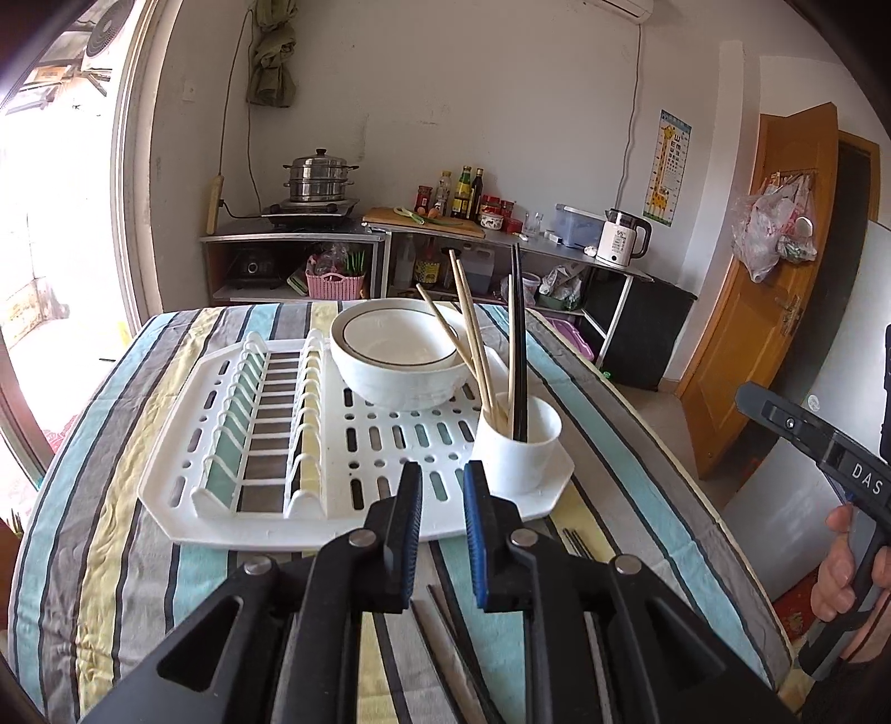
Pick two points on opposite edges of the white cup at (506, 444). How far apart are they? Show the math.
True size ≈ 6.2 cm
Opposite edges: (475, 437), (552, 455)
Size in the image = √((552 − 475)² + (455 − 437)²) = 79 px
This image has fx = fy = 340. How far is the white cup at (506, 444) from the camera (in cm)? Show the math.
Distance = focal length × true size / size in the image = 340 × 6.2 / 79 = 26.7 cm
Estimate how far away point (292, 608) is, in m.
0.061
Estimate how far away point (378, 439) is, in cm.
31.6
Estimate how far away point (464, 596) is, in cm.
20.6
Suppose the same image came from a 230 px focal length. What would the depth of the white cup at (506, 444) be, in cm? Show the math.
Distance = focal length × true size / size in the image = 230 × 6.2 / 79 = 18.1 cm
